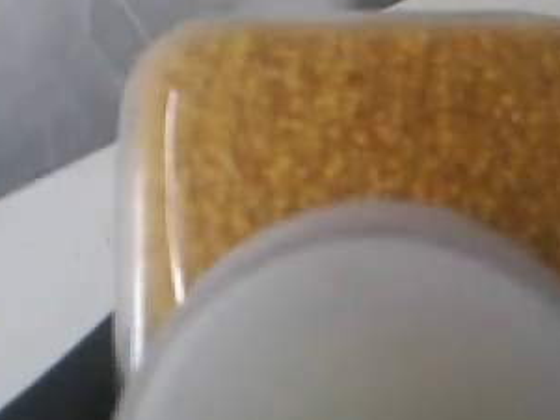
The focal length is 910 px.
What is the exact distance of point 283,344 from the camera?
2.74 inches

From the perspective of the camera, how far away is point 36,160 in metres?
0.853

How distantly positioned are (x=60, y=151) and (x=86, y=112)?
0.051 m

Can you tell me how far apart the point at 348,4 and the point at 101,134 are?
0.256 metres

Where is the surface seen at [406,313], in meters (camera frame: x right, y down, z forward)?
(0.009, 0.008, 0.069)

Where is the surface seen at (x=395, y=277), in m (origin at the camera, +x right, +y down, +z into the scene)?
(0.009, 0.005, 0.070)

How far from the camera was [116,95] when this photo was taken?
2.697ft

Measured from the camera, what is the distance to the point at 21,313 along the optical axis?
2.201 ft

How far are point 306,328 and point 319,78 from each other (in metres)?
0.030

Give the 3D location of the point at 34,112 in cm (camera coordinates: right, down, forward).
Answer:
(-21.0, -8.5, 80.7)

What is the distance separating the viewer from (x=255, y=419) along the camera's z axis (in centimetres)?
6.9

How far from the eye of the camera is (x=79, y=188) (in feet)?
2.350

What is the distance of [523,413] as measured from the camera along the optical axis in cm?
6.7

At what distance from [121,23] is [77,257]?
20.3 cm

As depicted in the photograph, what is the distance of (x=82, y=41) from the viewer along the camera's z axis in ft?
2.504

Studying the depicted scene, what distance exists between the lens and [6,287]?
68.6cm
